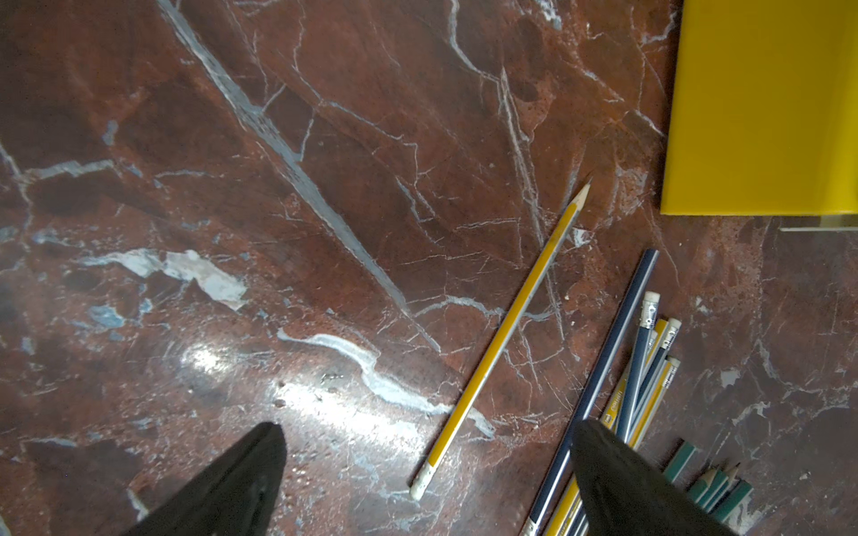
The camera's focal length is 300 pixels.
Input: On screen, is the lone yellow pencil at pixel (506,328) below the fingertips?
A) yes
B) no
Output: B
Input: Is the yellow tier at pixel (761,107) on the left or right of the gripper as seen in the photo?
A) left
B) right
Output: B
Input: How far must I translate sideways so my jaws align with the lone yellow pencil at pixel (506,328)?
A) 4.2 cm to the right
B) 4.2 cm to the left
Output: A
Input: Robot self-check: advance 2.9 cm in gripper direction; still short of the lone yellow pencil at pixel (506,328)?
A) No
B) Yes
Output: B
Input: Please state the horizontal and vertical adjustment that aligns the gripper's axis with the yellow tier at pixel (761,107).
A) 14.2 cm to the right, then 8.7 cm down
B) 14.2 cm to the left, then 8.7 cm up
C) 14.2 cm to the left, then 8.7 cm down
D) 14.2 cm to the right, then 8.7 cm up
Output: D
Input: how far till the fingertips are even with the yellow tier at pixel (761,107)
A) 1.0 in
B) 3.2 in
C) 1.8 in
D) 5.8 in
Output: B
